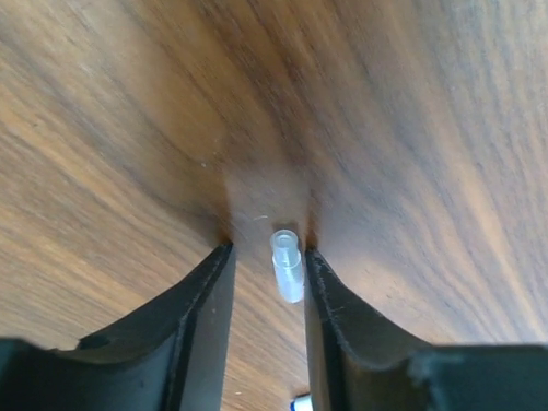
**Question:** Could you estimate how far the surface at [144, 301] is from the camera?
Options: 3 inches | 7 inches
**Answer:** 7 inches

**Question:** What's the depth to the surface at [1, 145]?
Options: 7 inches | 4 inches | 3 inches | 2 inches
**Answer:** 4 inches

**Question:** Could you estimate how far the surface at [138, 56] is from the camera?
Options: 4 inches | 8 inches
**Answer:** 4 inches

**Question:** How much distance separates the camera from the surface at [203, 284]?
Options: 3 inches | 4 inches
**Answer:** 4 inches

